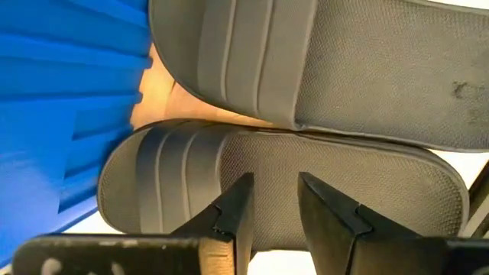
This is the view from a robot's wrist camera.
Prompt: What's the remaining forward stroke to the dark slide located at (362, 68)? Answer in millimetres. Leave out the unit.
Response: 65

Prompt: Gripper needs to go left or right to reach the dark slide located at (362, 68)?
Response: right

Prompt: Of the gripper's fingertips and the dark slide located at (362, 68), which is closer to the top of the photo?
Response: the dark slide located at (362, 68)

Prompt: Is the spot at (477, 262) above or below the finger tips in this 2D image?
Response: below

